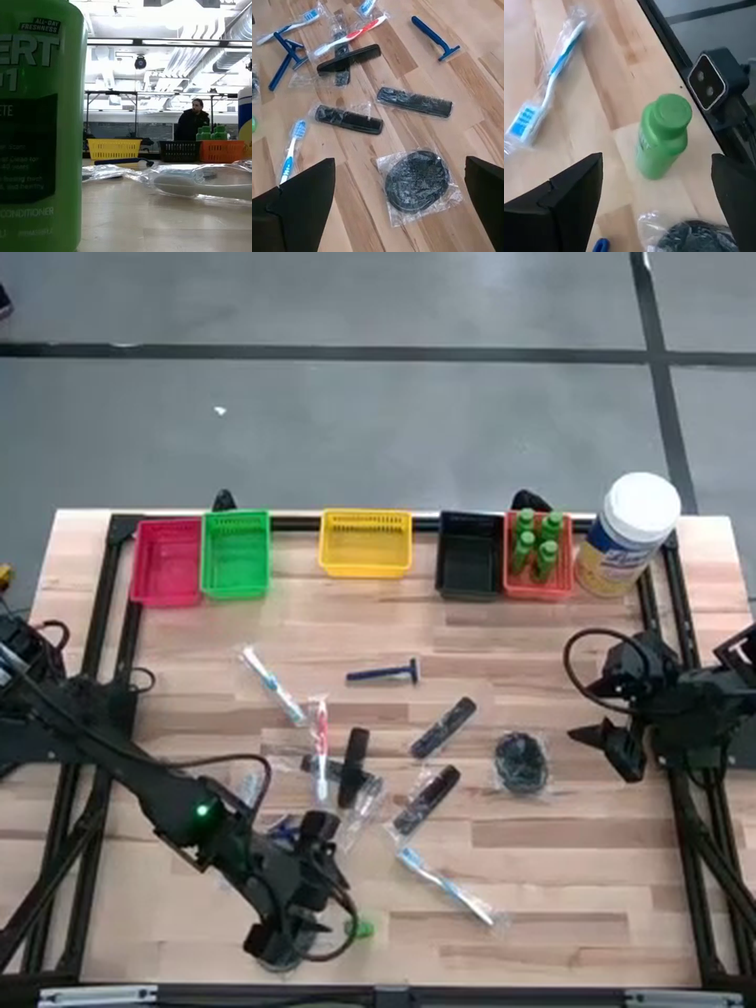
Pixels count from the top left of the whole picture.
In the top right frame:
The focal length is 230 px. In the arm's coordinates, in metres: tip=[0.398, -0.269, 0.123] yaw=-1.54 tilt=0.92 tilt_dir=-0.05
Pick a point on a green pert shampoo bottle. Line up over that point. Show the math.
Green pert shampoo bottle: pixel (662, 137)
Going straight down, the gripper lands at: (638, 213)
Gap right in the picture ~ 0.006 m
Gap up in the picture ~ 0.024 m
Picture right, in the arm's axes = (cos(yaw), sin(yaw)) = (cos(-1.54), sin(-1.54)) = (0.031, -1.000)
Picture up, in the arm's axes = (-sin(yaw), cos(yaw)) = (1.000, 0.031)
Move = gap right * picture right + gap up * picture up = 0.006 * (0.031, -1.000) + 0.024 * (1.000, 0.031) = (0.024, -0.005) m
Target = tip + move = (0.398, -0.269) + (0.024, -0.005) = (0.422, -0.274) m
Distance to move = sqrt(0.024**2 + (-0.005)**2) = 0.025 m
Lined up before moving (within 0.02 m)? 0.025 >= 0.02, so no
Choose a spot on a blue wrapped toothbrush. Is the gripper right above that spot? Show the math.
Blue wrapped toothbrush: pixel (545, 77)
Going straight down, the gripper lands at: (638, 213)
Gap right in the picture ~ -0.103 m
Gap up in the picture ~ 0.137 m
Picture right, in the arm's axes = (cos(yaw), sin(yaw)) = (cos(-1.54), sin(-1.54)) = (0.031, -1.000)
Picture up, in the arm's axes = (-sin(yaw), cos(yaw)) = (1.000, 0.031)
Move = gap right * picture right + gap up * picture up = -0.103 * (0.031, -1.000) + 0.137 * (1.000, 0.031) = (0.134, 0.107) m
Target = tip + move = (0.398, -0.269) + (0.134, 0.107) = (0.532, -0.162) m
Distance to move = sqrt(0.134**2 + 0.107**2) = 0.171 m
Lined up (within 0.02 m)? 0.171 >= 0.02, so no
